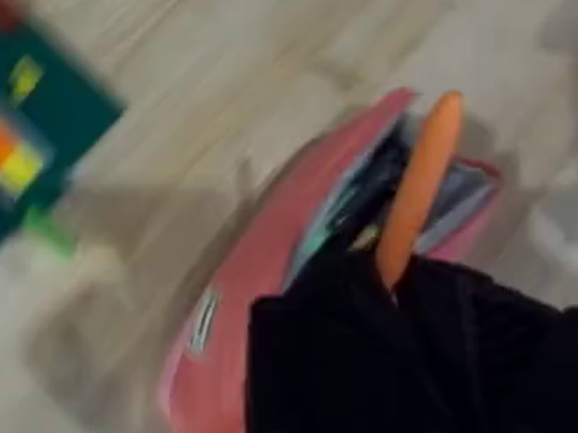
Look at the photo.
Relative to the camera, the surface at (x=237, y=331) sits at a depth of 326 mm.
The depth of the surface at (x=260, y=48) is 423 mm.
Comparing how far the surface at (x=241, y=301) and the surface at (x=110, y=121) are from the camera, the farther is the surface at (x=110, y=121).
The distance from the camera to the surface at (x=29, y=110) comes out to 376 mm.
